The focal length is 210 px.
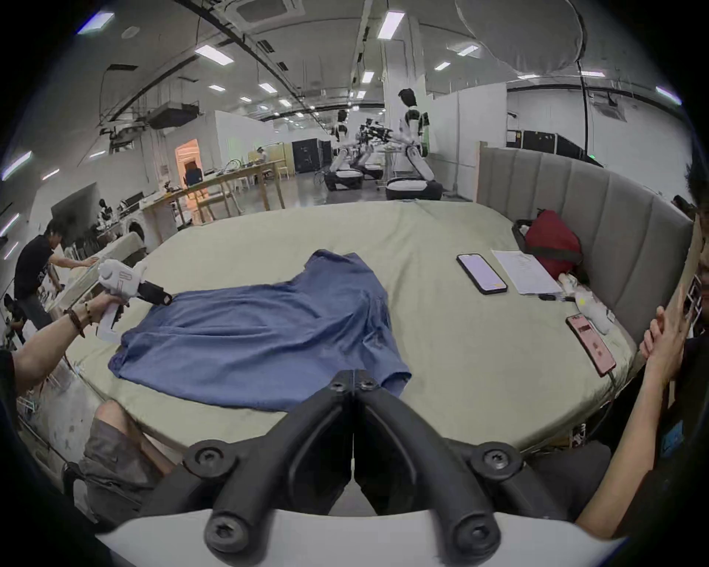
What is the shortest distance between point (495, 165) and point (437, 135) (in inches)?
121.84

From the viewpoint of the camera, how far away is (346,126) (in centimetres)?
299.2

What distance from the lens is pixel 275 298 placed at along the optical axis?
426 millimetres

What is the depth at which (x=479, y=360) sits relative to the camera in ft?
0.93

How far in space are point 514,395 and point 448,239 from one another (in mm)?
520

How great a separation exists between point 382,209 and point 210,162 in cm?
734.4

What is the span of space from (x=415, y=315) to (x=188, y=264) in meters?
0.82

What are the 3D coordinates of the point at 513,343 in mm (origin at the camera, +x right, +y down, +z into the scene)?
(286, 107, 296)

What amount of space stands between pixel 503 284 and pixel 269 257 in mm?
659

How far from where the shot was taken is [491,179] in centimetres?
84.5

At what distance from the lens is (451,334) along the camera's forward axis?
0.34m

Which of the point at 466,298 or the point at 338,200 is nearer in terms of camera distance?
the point at 466,298

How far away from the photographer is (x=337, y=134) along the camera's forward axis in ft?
10.10

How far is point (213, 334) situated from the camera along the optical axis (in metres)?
0.35

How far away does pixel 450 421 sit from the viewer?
0.22m

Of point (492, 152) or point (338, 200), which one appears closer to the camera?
point (492, 152)

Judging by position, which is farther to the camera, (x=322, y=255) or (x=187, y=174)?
(x=187, y=174)

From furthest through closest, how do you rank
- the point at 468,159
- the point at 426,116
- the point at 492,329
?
the point at 468,159
the point at 426,116
the point at 492,329

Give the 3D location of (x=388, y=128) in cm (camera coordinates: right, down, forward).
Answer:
(37.4, -171.2, 188.0)

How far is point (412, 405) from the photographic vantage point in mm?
242

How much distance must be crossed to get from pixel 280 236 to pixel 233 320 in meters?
0.46

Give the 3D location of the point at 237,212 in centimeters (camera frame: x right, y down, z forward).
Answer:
(-207.8, -125.8, 319.8)

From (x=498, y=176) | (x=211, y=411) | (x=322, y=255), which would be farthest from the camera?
(x=498, y=176)
